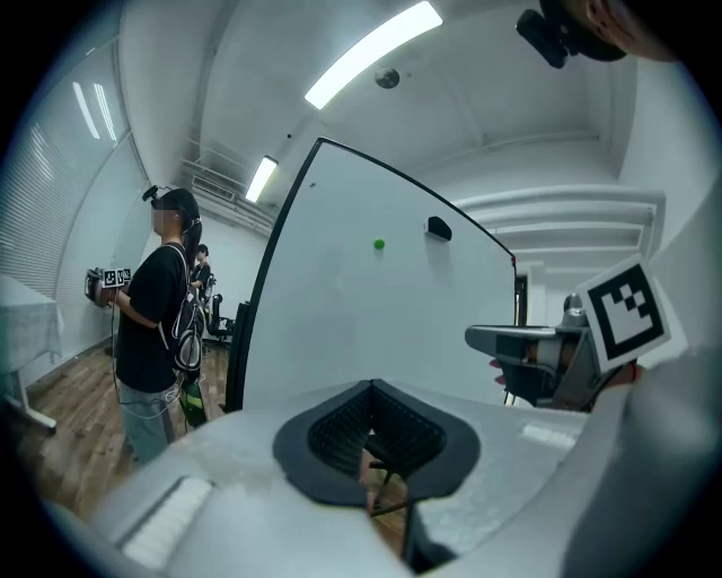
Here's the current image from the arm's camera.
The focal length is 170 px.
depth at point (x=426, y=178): 1.73 m
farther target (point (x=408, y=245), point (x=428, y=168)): point (x=428, y=168)
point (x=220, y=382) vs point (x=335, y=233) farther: point (x=220, y=382)
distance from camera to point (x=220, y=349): 2.62 m
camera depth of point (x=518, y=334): 0.12 m
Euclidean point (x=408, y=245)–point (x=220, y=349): 3.82 m
